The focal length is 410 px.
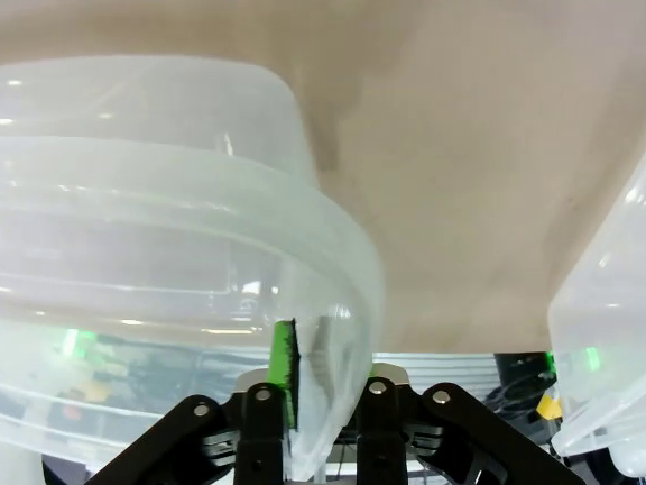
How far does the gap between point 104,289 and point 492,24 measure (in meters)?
0.239

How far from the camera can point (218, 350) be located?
249mm

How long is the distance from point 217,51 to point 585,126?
0.504ft

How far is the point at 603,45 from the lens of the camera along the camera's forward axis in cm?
11.9

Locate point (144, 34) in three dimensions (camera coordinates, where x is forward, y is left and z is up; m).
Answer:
(0.119, 0.061, 0.073)

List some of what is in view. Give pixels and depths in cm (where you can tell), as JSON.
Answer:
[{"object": "brown table", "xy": [478, 120], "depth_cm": 14.9}, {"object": "clear tub", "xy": [120, 199]}]

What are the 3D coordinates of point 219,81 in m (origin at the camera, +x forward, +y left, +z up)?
(0.135, 0.037, 0.058)

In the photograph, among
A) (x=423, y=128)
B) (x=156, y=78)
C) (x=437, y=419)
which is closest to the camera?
(x=437, y=419)

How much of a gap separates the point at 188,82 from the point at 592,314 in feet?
0.968

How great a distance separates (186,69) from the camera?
5.14 inches

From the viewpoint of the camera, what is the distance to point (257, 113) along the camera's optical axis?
146mm

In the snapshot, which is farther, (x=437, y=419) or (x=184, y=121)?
(x=184, y=121)

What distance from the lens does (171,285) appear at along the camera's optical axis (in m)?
0.216

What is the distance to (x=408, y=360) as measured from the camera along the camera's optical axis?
0.295 m

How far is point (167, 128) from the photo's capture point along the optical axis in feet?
0.484

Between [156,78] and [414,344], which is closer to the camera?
[156,78]

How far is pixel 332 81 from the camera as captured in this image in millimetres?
138

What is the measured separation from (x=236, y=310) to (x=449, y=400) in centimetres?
15.3
